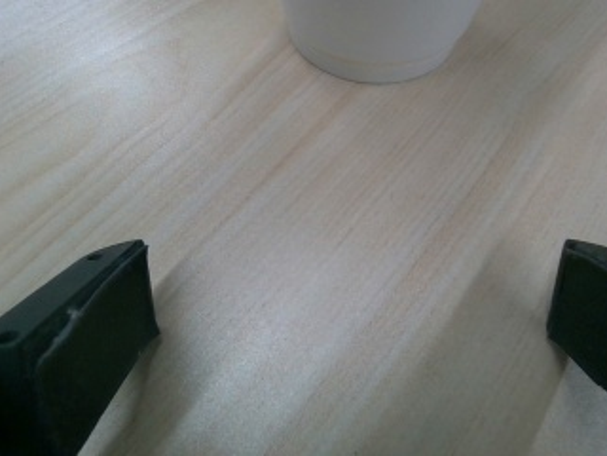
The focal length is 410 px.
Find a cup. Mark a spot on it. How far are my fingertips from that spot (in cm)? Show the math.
Where the fingertips would meet: pixel (344, 255), depth ~ 11.4 cm
Cup: pixel (372, 40), depth ~ 11.8 cm
Ahead = object depth - fingertip depth = 11.8 - 11.4 = 0.4 cm
Right of the fingertips ~ 0.9 cm
Down from the fingertips ~ -6.1 cm
Total distance = sqrt(ahead**2 + right**2 + down**2) = sqrt(0.4**2 + 0.9**2 + (-6.1)**2) = 6.2 cm
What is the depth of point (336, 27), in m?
0.118
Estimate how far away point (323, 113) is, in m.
0.129
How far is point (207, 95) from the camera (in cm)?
13.2
